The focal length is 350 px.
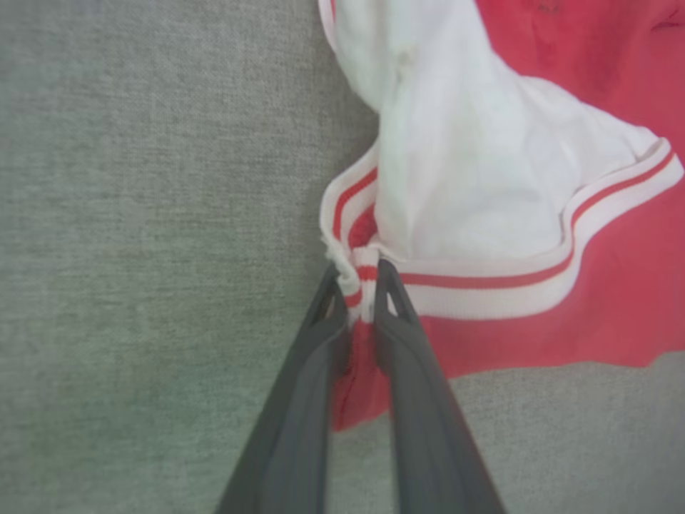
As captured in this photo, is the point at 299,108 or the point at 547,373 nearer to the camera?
the point at 299,108

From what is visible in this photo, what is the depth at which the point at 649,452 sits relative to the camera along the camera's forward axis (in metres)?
0.169

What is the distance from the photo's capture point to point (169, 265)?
107mm

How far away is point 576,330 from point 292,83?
0.501 feet

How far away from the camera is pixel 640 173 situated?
0.453 feet

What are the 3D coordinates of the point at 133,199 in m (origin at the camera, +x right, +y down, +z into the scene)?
(-0.060, -0.017, 0.104)

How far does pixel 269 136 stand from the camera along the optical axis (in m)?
0.112

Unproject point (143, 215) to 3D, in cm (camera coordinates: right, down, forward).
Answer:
(-5.7, -1.2, 10.5)

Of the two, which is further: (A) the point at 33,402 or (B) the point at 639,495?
(B) the point at 639,495

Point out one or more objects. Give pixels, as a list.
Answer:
- white sleeve [477, 185]

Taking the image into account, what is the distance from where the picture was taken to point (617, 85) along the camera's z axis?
14.9 cm

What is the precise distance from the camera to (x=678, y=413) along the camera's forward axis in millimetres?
172

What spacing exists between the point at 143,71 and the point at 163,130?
0.018 metres

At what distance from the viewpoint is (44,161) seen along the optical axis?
9.9 centimetres

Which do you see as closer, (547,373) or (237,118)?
(237,118)

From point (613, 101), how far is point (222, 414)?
0.210m

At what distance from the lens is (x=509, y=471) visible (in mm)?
145
